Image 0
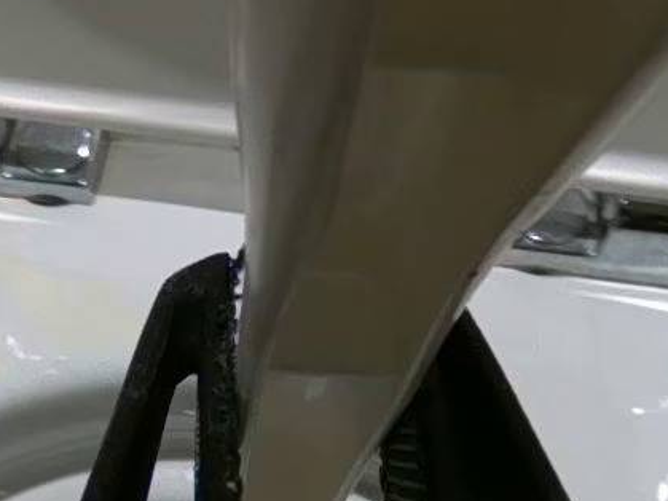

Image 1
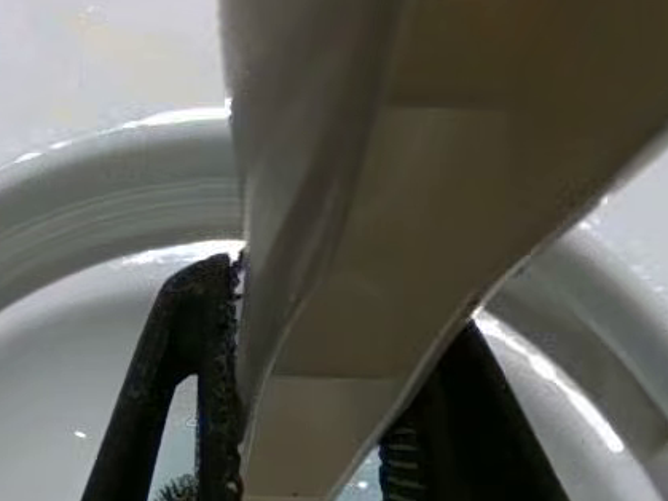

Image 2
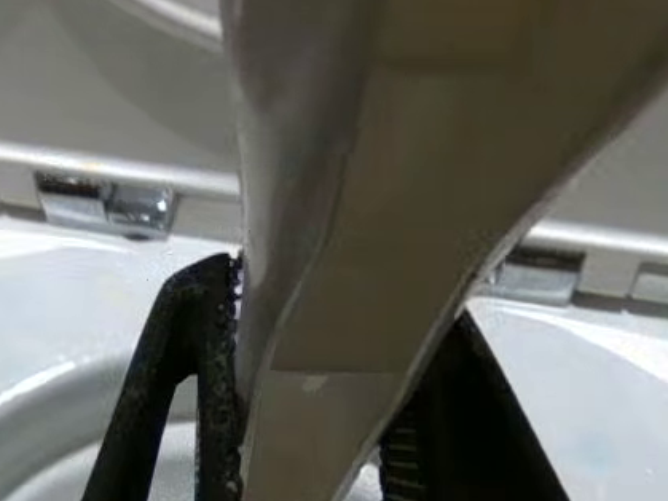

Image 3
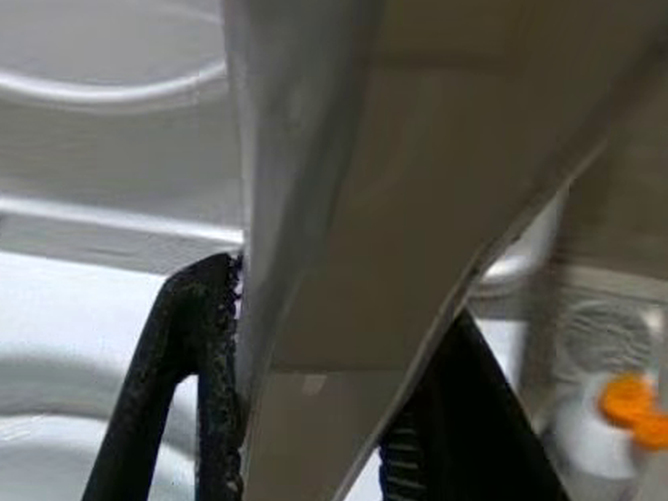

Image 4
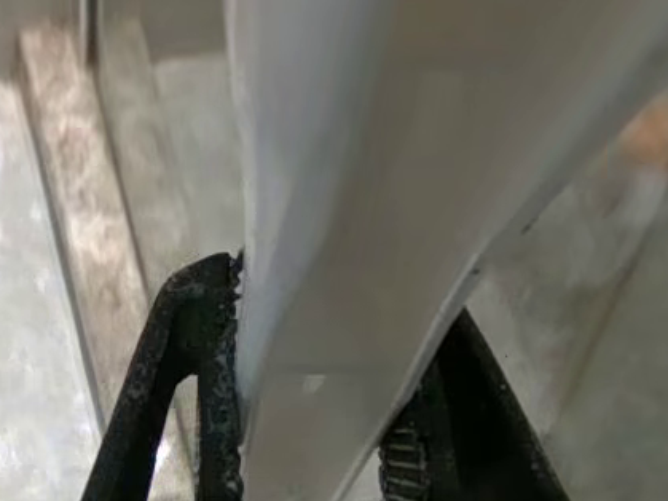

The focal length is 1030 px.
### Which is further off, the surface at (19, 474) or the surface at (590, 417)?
surface at (590, 417)

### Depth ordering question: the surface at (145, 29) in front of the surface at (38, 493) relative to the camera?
Nope.

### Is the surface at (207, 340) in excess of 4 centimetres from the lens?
Yep.

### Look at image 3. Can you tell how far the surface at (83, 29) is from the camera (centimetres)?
40.3

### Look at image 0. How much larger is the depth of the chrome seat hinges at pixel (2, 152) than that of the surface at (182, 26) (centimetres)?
4.0

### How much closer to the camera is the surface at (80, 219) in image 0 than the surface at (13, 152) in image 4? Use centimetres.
41.0

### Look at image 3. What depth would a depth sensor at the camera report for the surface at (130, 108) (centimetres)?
40.2

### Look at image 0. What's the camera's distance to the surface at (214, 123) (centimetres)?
27.1

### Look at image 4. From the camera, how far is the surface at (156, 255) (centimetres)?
65.2

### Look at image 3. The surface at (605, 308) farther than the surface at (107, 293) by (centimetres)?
49.0

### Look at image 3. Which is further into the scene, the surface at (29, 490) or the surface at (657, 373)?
surface at (657, 373)

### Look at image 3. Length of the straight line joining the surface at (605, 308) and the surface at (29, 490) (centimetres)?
60.4

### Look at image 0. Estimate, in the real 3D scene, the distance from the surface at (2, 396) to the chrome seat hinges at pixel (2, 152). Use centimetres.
7.0

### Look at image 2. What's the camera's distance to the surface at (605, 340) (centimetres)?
42.5

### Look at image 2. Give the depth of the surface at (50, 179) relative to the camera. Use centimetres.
43.9

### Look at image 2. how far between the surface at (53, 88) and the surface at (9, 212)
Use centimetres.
8.5

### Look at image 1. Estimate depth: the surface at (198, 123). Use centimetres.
28.9

